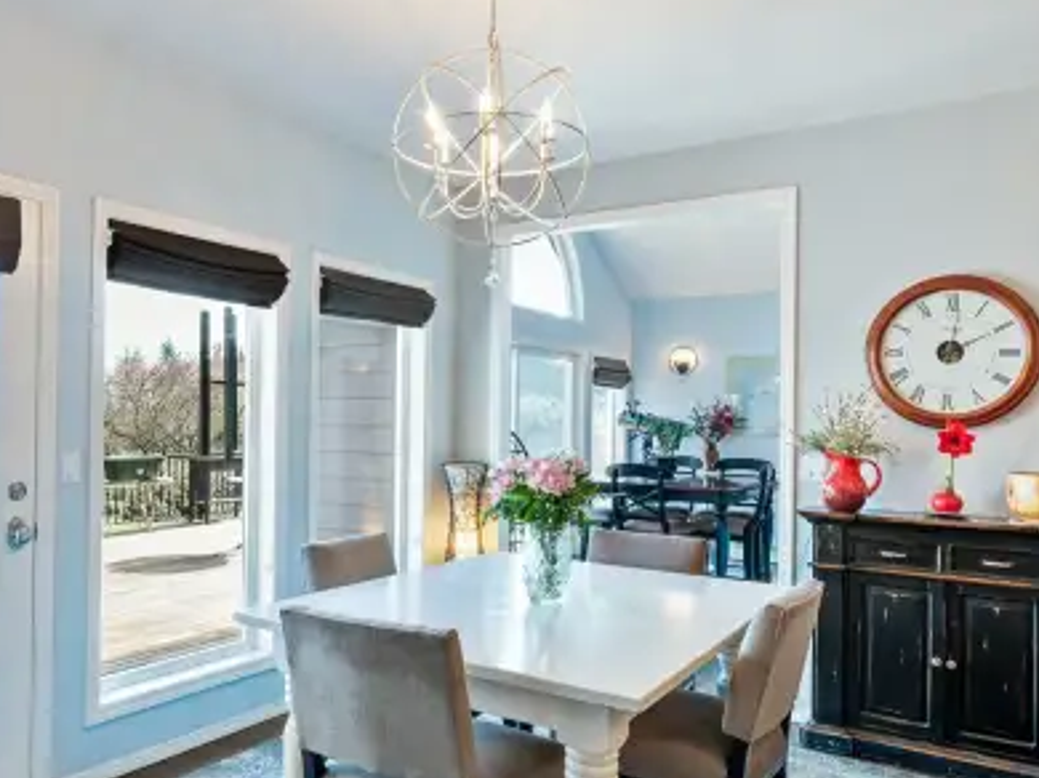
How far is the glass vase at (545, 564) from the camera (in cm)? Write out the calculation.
Opposite edges: (548, 528), (548, 603)
Real size ≈ 22.4 cm
Apparent size = 603 − 528 = 75 px
Focal length ≈ 900 px
Depth = focal length × real size / apparent size = 900 × 22.4 / 75 = 268.8 cm
